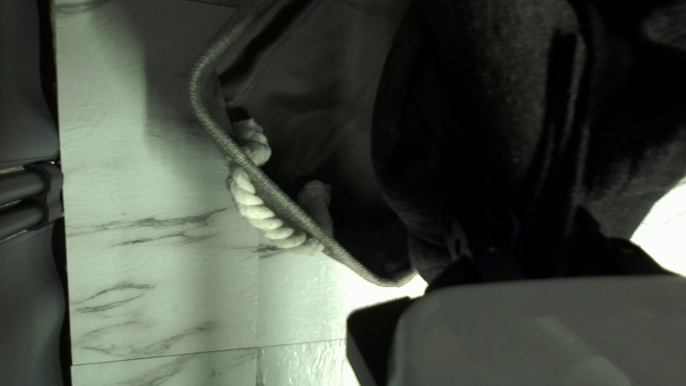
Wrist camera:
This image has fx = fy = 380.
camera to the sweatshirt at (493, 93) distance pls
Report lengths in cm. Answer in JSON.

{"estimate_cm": 12.1}

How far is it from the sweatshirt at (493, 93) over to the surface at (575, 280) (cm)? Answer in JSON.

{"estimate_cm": 6.3}

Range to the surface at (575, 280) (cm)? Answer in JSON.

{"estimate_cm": 8.3}

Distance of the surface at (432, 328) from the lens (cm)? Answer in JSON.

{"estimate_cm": 7.4}

